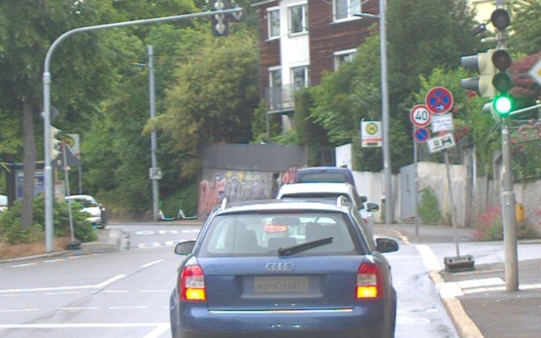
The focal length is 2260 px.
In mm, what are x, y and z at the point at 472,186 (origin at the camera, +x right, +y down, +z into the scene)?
(6282, 556, 70820)

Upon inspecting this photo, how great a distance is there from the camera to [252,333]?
16236 millimetres

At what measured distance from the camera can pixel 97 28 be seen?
57.3 meters

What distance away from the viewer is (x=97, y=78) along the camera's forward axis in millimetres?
61189

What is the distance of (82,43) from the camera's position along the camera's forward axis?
60.0m

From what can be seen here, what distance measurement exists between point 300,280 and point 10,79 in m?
46.7

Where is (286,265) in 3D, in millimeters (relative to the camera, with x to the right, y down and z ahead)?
(117, 697, 16375)

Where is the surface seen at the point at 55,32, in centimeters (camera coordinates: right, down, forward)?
(-567, -358, 5965)

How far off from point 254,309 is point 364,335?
0.81 m

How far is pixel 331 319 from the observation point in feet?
53.4

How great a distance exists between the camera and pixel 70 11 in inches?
2356

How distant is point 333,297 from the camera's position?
16235mm

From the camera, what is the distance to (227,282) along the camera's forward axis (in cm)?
1631

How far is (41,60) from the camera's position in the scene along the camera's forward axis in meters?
59.5

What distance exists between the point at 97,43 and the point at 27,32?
1882 mm
